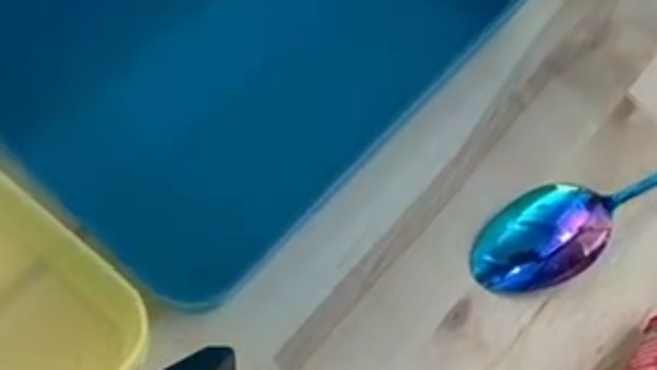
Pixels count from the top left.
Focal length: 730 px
- Looking at this photo, what's the depth of the blue bin at [186, 39]?
- Maybe 0.342 m.
- What's the distance to the spot at [461, 159] from the camera position?
- Looks like 0.341 m.
- At what distance from the camera does the spot at [330, 43] appear?
- The spot at [330, 43] sits about 0.353 m away.
- How far apart, point to point, are the spot at [576, 174] and the spot at [378, 43]?
- Just about 0.115 m.
- the depth at the spot at [576, 174]?
- Looks like 0.348 m.
- Looking at this photo, what's the depth of the spot at [585, 350]?
- Approximately 0.315 m.
- distance from camera to the spot at [287, 129]?
- Around 0.333 m.
